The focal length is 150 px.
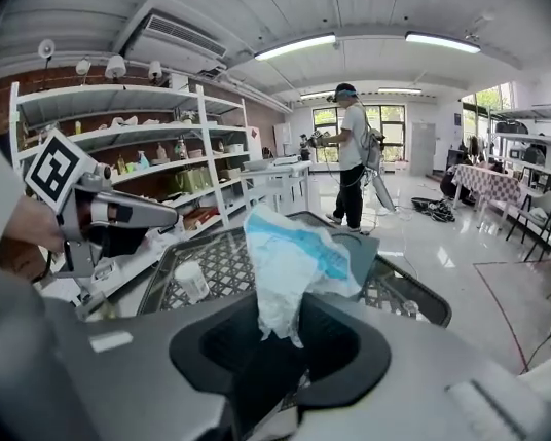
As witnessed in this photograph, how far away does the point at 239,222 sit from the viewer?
2.382 meters

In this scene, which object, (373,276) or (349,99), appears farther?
(349,99)

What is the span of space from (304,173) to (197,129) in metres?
1.510

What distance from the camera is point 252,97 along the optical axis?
128.68 inches

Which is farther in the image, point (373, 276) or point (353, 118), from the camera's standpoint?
point (353, 118)

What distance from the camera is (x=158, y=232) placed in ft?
4.189

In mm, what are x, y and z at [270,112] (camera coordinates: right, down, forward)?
(-178, -3562, 4477)

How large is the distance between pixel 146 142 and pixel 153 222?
7.709 feet

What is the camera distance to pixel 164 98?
1307 millimetres

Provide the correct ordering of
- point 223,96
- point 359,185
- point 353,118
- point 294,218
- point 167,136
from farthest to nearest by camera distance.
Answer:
point 223,96 > point 167,136 > point 359,185 > point 353,118 > point 294,218

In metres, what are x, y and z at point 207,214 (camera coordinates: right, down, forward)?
(-0.971, -0.085, 2.102)

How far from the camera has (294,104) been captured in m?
5.010

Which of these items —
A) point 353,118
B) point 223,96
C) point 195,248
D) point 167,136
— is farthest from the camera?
point 223,96

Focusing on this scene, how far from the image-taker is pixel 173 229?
1.426 meters

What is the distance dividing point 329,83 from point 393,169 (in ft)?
11.416

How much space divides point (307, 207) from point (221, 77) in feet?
9.370

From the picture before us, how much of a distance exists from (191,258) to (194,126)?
1.854 metres

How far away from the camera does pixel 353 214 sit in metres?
1.489

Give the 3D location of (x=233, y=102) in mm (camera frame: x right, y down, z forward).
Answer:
(-977, -2698, 2965)

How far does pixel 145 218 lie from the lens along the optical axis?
169 millimetres

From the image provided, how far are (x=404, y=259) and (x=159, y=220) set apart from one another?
1691 mm

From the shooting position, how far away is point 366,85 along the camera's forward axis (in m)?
2.980

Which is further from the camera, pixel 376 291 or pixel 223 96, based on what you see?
pixel 223 96
